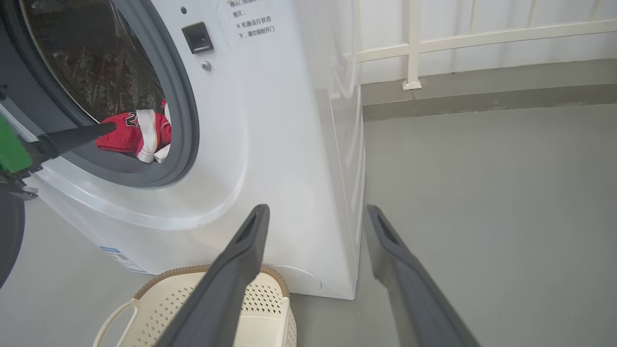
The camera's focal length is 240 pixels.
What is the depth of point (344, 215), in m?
0.292
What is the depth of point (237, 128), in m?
0.236
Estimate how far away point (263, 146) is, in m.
0.228
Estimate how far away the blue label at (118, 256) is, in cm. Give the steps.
Physical span ≈ 10.1 cm
Endpoints: (105, 246), (139, 272)
Span in pixels = √((139 − 105)² + (272 − 246)²) = 43 px
Depth = focal length × physical span ÷ span in pixels = 240 × 10.1 ÷ 43 = 56.4 cm
